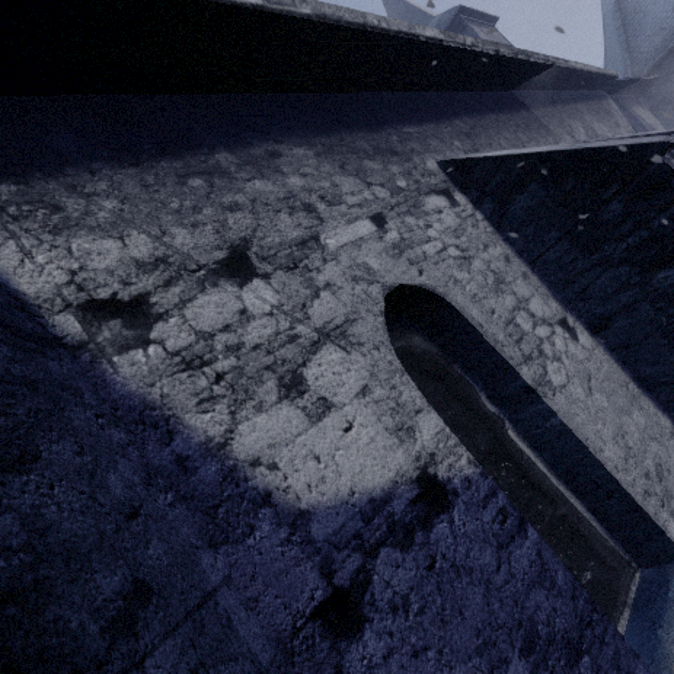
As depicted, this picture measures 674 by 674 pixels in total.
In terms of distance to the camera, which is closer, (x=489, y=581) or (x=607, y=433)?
(x=489, y=581)

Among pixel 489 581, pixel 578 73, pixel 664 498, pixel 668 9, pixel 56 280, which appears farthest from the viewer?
pixel 668 9

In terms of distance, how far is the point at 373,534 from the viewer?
1970 millimetres

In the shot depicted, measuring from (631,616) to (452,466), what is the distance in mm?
1775

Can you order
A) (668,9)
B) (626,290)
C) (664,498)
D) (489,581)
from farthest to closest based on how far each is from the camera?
1. (668,9)
2. (626,290)
3. (664,498)
4. (489,581)

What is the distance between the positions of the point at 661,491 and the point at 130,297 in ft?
12.1

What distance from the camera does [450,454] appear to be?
2.46 m

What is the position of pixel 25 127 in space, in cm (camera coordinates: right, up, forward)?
(-150, 100, 232)

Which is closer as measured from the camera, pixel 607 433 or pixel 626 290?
pixel 607 433

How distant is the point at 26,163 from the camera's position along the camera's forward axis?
2201 mm

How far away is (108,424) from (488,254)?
3281 mm

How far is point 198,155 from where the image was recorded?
2.84 metres

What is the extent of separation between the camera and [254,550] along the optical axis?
1690 millimetres

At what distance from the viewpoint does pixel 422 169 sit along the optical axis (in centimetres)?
424

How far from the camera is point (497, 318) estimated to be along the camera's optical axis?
3474 mm

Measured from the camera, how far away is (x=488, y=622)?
1995 millimetres

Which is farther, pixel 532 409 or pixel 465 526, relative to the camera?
pixel 532 409

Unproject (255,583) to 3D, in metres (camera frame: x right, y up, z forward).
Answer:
(-0.30, -0.90, 1.63)

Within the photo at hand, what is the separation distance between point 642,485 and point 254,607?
2916 millimetres

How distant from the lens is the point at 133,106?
110 inches

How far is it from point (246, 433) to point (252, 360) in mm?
378

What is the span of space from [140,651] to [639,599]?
334 cm

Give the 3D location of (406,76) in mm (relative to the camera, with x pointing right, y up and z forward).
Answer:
(668, 2479, 4724)
